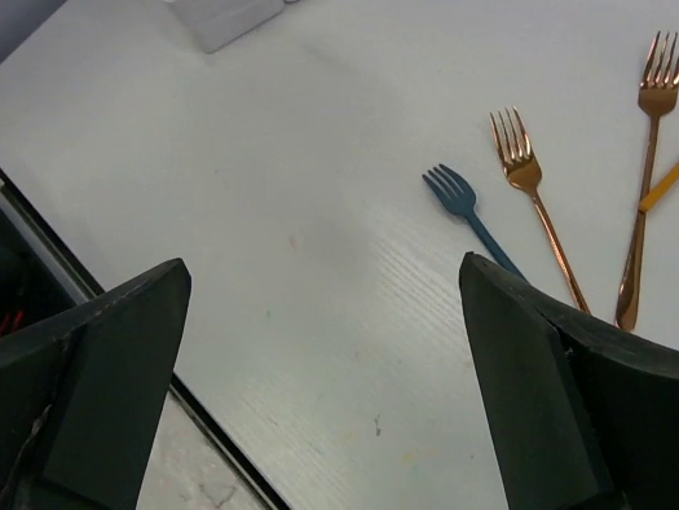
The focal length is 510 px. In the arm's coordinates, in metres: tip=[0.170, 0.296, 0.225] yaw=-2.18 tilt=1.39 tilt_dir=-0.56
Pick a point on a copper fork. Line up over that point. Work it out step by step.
Copper fork: at (524, 174)
Going straight down, the gripper lands at: (421, 384)
Error right in the picture ≈ 0.084 m
Error up in the picture ≈ 0.133 m
Picture right, in the arm's axes = (cos(yaw), sin(yaw)) = (cos(-2.18), sin(-2.18)) = (-0.572, -0.820)
Picture up, in the arm's axes = (-sin(yaw), cos(yaw)) = (0.820, -0.572)
Move = error right * picture right + error up * picture up = 0.084 * (-0.572, -0.820) + 0.133 * (0.820, -0.572) = (0.061, -0.145) m
New position = tip + move = (0.170, 0.296) + (0.061, -0.145) = (0.231, 0.151) m
Length of the move = sqrt(0.061^2 + (-0.145)^2) = 0.157 m
Lined up to begin with (within 0.02 m)? 0.157 >= 0.02, so no
